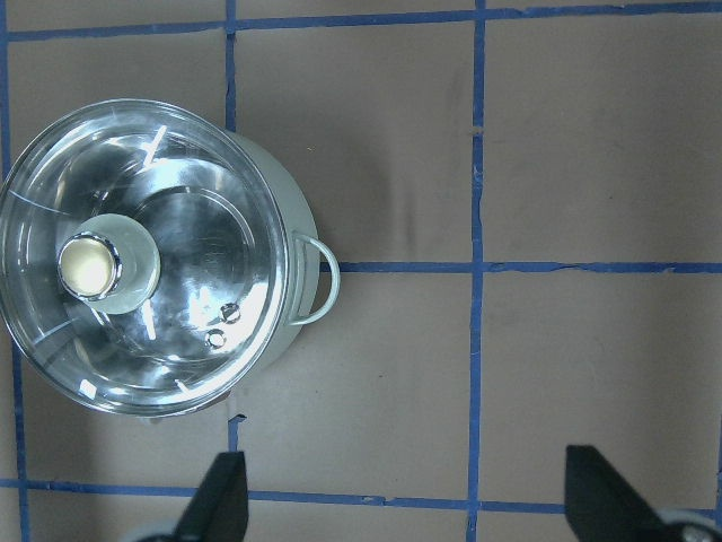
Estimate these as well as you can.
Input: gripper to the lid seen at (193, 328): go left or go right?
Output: To bring the tool in line with the lid, nudge it left.
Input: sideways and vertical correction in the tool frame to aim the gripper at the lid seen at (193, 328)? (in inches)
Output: In the gripper's own frame, pointing the fingers straight at the lid seen at (193, 328) calls for a shift of 6.8 inches to the left and 1.3 inches down.
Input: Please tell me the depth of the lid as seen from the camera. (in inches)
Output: The estimated depth of the lid from the camera is 19.5 inches.
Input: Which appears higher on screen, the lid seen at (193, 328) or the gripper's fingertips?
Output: In the frame, the lid seen at (193, 328) appears higher than the gripper's fingertips.
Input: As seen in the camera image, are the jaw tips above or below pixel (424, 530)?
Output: The jaw tips appear above pixel (424, 530) in the camera image.
